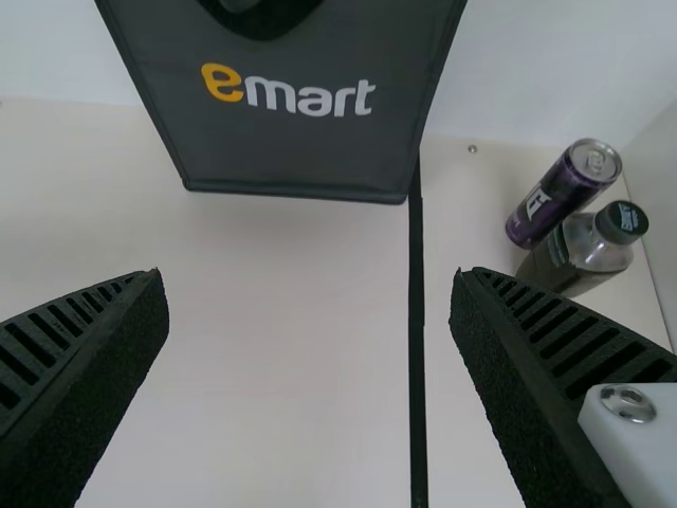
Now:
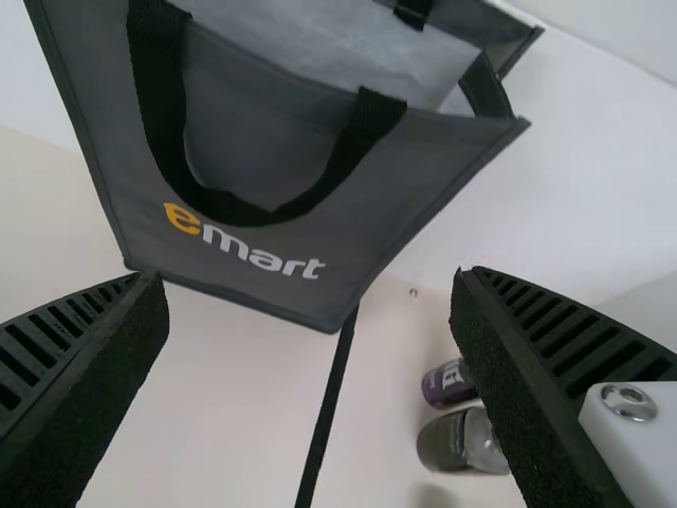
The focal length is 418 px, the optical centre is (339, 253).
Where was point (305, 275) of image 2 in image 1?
[357, 111]
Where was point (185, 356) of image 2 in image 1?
[265, 254]
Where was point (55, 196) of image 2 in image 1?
[104, 146]
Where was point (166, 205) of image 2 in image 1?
[204, 70]
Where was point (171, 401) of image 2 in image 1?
[264, 295]
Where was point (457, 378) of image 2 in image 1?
[542, 199]
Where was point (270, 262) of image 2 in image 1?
[320, 103]
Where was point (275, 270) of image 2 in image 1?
[327, 113]
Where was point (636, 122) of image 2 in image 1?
out of view
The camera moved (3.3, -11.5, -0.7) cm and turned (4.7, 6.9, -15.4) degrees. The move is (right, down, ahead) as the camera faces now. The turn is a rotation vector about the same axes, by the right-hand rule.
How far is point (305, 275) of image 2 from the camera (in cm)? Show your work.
Match in image 1: (357, 111)
Lens distortion: small
Without the rotation = (357, 111) rotated by (-4.7, -6.9, 15.4) degrees = (339, 151)
Parallax in y = 151 - 275 = -124 px
Pixels from centre = 151 - 253 = -102 px
Depth = (focal length * move down - pixels from centre * move ahead) / parallax = (418 * (-11.5) - (-102) * (-0.7)) / (-124) = (-4807 - 71.4) / (-124) = -4878.4 / (-124) = 39.3 cm
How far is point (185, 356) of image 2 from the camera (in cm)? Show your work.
Match in image 1: (265, 254)
Lens distortion: small
Without the rotation = (265, 254) rotated by (-4.7, -6.9, 15.4) degrees = (210, 261)
Parallax in y = 261 - 356 = -95 px
Pixels from centre = 261 - 253 = 8 px
Depth = (focal length * move down - pixels from centre * move ahead) / parallax = (418 * (-11.5) - 8 * (-0.7)) / (-95) = (-4807 - (-5.6)) / (-95) = -4801.4 / (-95) = 50.5 cm
